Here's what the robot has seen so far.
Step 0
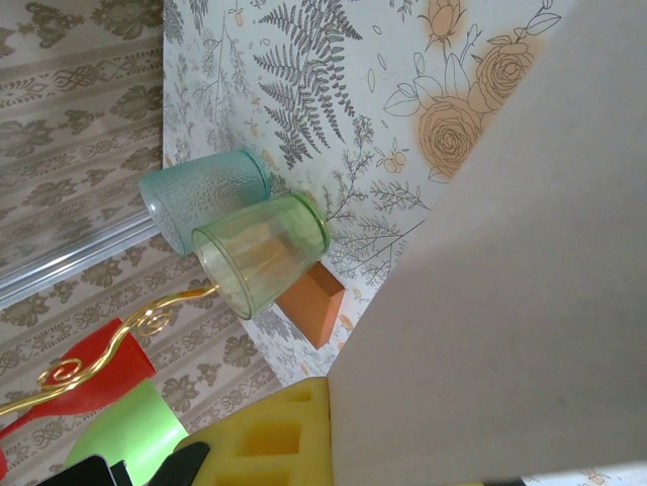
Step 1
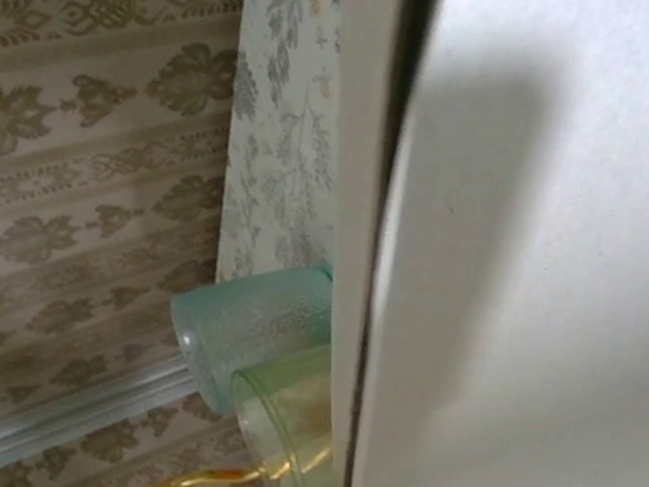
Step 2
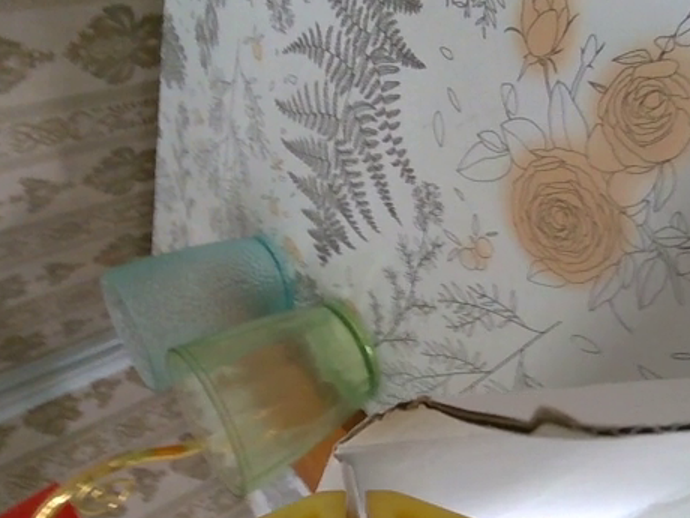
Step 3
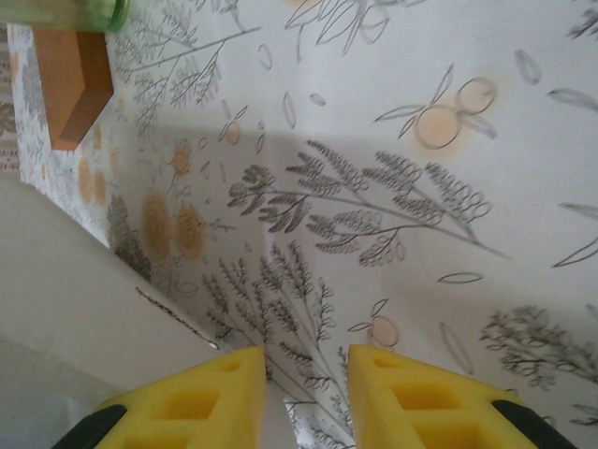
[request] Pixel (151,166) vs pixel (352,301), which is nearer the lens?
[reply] pixel (352,301)
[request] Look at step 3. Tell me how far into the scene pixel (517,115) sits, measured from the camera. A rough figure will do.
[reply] 8 centimetres
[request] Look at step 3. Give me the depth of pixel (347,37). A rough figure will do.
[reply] 11 centimetres
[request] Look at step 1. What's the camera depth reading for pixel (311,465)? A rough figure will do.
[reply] 31 centimetres
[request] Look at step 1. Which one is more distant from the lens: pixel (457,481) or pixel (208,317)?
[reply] pixel (208,317)
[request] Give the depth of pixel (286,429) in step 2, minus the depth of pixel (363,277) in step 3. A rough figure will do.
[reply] 16 centimetres
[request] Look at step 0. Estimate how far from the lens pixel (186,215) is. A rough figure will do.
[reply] 32 centimetres
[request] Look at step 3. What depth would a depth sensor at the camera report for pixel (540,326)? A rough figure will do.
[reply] 8 centimetres
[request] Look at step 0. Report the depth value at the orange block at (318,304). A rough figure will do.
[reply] 38 centimetres
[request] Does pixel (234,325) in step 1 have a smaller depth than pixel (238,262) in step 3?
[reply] no
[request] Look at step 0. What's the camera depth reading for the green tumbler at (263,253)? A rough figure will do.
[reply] 29 centimetres
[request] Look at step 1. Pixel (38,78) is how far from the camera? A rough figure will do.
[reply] 42 centimetres
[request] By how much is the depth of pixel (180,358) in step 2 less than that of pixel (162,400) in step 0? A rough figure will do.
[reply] 9 centimetres
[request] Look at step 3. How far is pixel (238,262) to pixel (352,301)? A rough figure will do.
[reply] 6 centimetres
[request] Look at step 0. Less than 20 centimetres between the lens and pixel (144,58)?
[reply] no
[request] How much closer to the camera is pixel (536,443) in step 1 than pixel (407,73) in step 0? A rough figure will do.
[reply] 8 centimetres
